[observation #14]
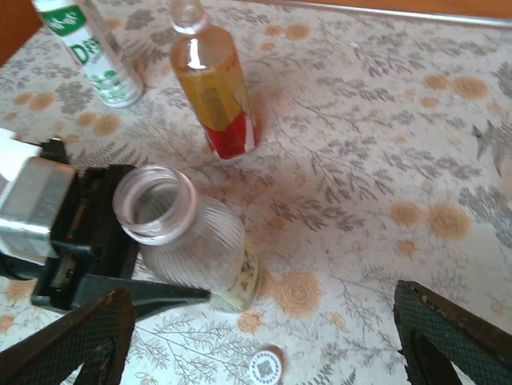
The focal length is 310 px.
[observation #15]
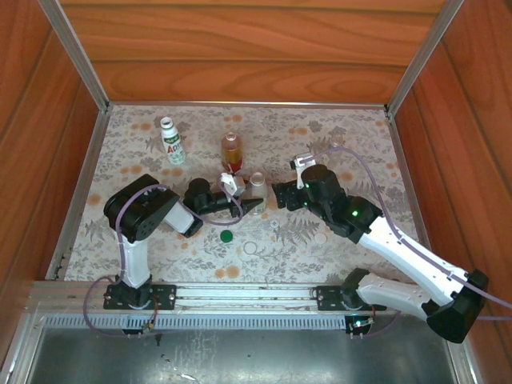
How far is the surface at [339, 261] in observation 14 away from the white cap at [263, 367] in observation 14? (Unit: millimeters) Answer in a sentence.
It comes to 123 mm.

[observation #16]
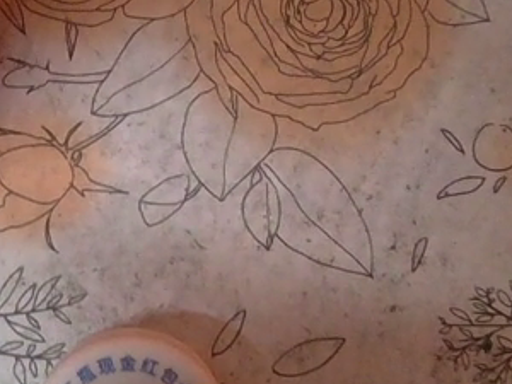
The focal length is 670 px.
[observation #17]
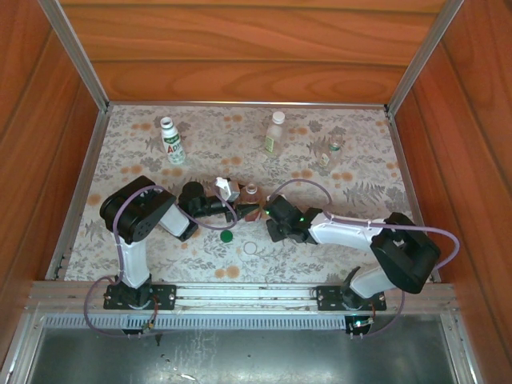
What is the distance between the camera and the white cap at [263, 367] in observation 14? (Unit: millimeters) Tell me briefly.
Looks like 273 mm.

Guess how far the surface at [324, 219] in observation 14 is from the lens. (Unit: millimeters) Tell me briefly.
About 343 mm from the camera.

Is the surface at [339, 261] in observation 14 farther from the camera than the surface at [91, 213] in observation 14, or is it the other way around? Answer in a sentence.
The surface at [339, 261] in observation 14, it's more distant.

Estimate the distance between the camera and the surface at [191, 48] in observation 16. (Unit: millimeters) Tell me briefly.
About 112 mm.

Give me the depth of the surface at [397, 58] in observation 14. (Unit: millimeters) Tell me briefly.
Depth: 438 mm.

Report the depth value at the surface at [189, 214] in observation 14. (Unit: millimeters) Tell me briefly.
Maybe 153 mm.

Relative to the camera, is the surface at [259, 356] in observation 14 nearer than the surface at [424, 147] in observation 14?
Yes.

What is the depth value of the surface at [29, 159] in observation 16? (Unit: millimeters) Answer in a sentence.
The camera is 106 mm from the surface at [29, 159] in observation 16.

